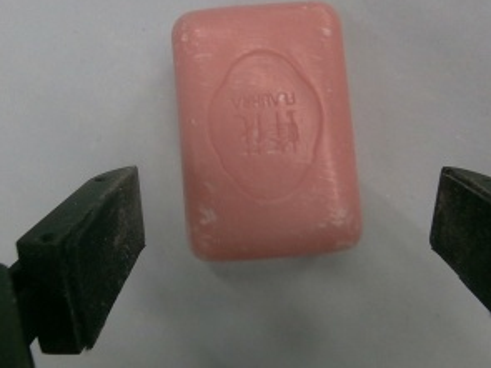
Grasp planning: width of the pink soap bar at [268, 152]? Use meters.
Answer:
0.049 m
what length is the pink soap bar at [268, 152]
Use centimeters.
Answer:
7.4 cm
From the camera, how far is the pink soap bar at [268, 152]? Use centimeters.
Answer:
10.4 cm
